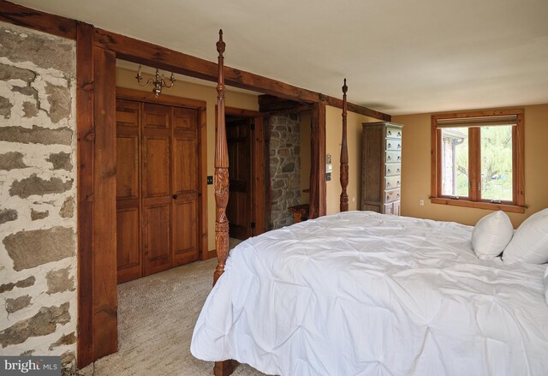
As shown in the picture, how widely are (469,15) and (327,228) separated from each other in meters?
1.71

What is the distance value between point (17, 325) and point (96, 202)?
80 centimetres

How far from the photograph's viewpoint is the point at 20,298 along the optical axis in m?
1.84

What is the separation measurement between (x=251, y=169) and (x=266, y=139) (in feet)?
1.81

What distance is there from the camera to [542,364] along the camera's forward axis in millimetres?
1113

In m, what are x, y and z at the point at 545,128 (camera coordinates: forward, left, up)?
(5.09, -4.33, 0.94)

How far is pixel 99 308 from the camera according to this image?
7.12 feet

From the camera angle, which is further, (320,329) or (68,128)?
(68,128)

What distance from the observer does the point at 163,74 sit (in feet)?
12.0

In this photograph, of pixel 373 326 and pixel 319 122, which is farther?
pixel 319 122

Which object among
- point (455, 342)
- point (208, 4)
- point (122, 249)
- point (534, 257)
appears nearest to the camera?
point (455, 342)

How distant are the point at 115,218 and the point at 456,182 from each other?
5989mm

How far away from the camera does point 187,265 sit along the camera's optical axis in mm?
4137

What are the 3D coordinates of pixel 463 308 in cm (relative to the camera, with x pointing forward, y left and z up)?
(128, -76, -48)

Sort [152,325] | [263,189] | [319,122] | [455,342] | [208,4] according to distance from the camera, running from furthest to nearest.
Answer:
[263,189] → [319,122] → [152,325] → [208,4] → [455,342]

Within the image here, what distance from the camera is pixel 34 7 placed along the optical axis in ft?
6.19

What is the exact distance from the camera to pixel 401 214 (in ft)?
21.7

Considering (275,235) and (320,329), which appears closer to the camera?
(320,329)

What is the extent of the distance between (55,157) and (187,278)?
2.14 metres

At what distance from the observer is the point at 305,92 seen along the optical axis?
4.18 metres

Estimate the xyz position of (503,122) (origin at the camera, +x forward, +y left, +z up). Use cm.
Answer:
(541, -388, 110)

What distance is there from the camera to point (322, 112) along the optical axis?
4.50 m

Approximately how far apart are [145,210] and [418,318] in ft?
10.7
